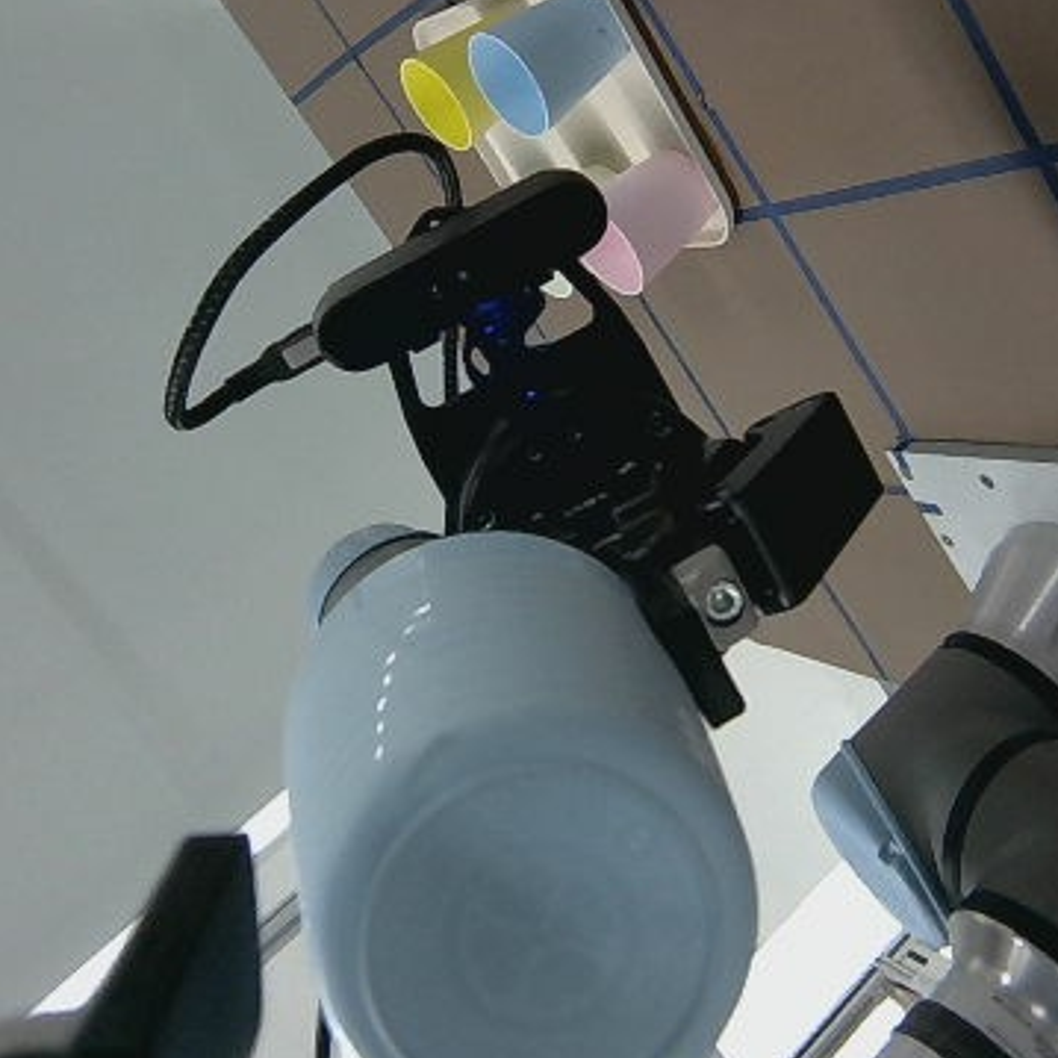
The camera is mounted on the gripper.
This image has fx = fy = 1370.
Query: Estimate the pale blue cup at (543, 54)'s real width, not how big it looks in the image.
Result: approx. 7 cm
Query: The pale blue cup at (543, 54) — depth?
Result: approx. 86 cm
